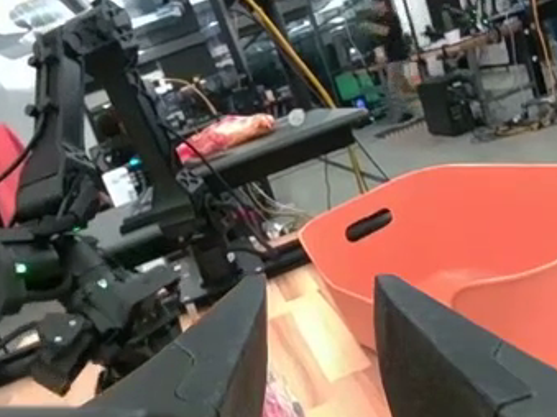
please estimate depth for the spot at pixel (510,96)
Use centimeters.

Its depth is about 412.4 cm.

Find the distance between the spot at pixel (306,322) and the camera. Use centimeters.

Looks like 60.2 cm.

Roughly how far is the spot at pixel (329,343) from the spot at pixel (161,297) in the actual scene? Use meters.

approx 0.181 m

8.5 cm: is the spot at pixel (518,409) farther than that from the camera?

No.

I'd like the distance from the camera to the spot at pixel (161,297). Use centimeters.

The spot at pixel (161,297) sits about 46.3 cm away.

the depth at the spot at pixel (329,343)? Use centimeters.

Its depth is about 53.8 cm.

